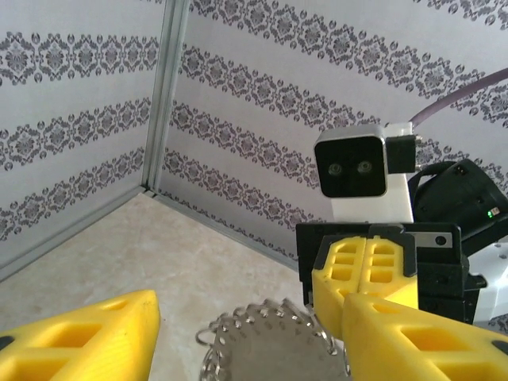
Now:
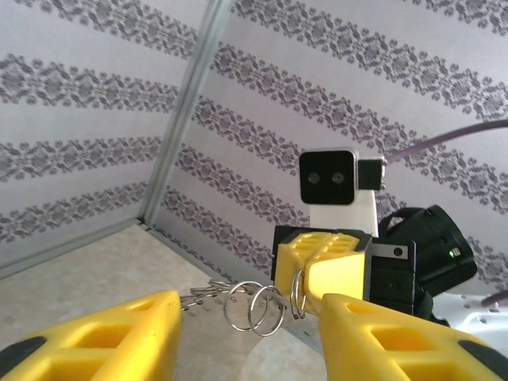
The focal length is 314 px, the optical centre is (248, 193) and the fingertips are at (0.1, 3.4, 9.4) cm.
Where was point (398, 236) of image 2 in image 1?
[430, 199]
